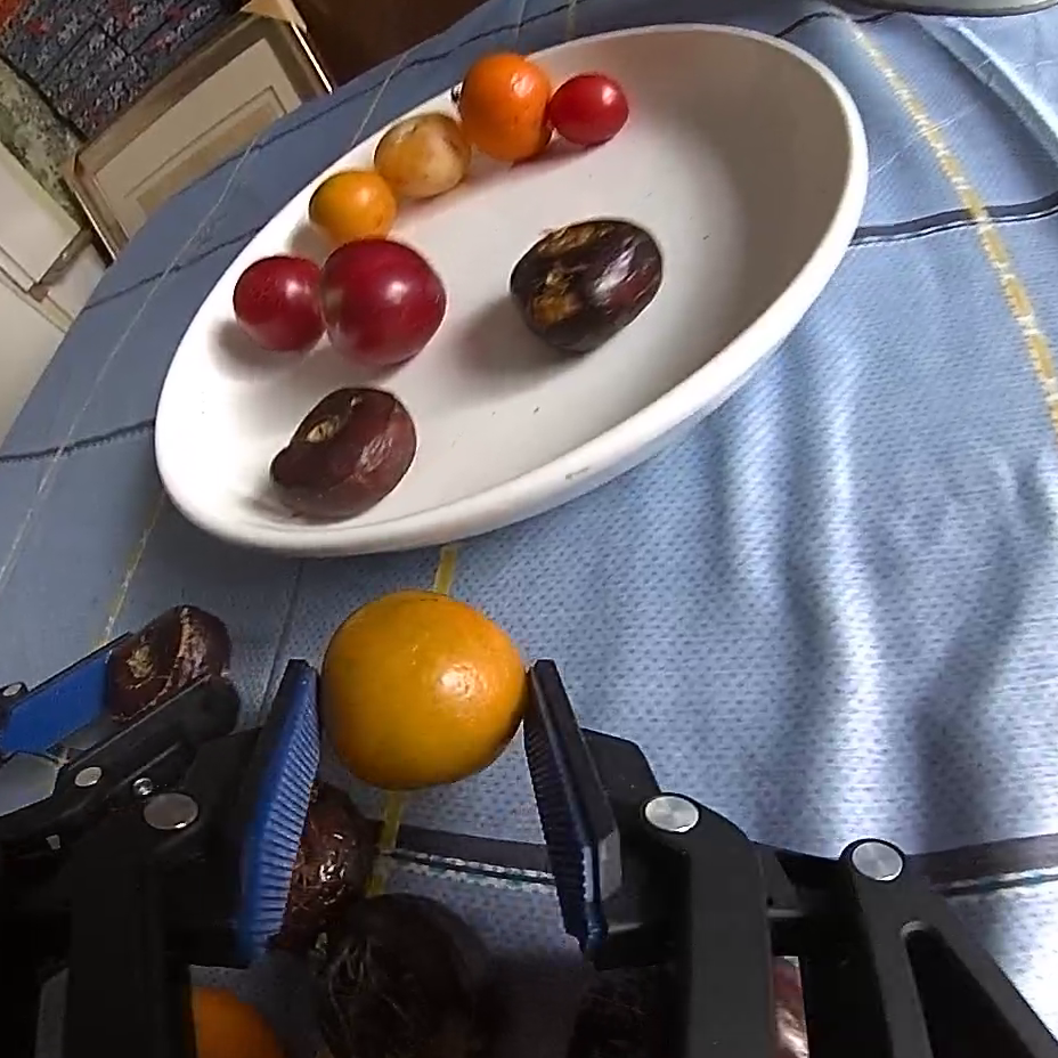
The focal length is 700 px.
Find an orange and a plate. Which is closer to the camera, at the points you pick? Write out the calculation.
Orange: pixel (422, 685), depth ≈ 11.0 cm
Plate: pixel (739, 155), depth ≈ 19.2 cm
Depths: 11.0 < 19.2
Closer: orange
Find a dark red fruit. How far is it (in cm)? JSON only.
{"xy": [277, 294], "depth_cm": 24.6}
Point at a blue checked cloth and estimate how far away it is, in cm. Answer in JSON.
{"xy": [986, 583], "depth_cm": 10.2}
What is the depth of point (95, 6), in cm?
104.0
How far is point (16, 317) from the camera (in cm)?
123.5
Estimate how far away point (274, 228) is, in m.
0.304
